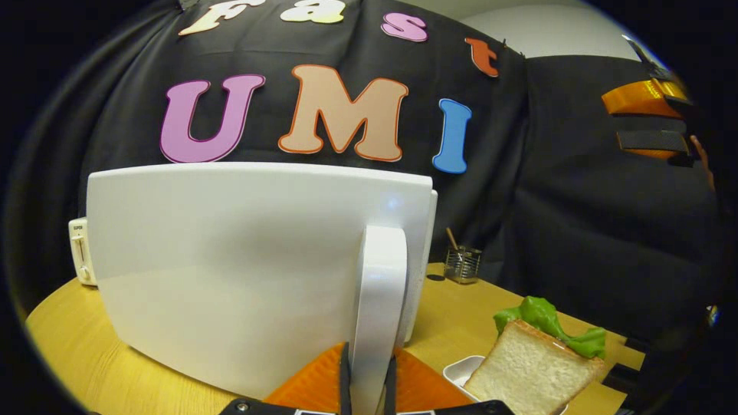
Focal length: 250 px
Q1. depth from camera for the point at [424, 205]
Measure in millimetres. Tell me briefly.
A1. It's roughly 119 mm from the lens.

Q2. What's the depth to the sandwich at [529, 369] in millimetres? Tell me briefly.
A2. I'd estimate 134 mm.

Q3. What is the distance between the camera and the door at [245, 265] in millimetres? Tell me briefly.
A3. About 115 mm from the camera.

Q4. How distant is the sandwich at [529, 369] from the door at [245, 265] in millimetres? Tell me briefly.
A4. About 243 mm.

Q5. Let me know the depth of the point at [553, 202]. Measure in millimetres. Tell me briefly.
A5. Close to 715 mm.

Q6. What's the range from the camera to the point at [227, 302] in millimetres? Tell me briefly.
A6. Maybe 116 mm.

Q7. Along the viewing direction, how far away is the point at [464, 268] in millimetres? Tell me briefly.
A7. Around 606 mm.

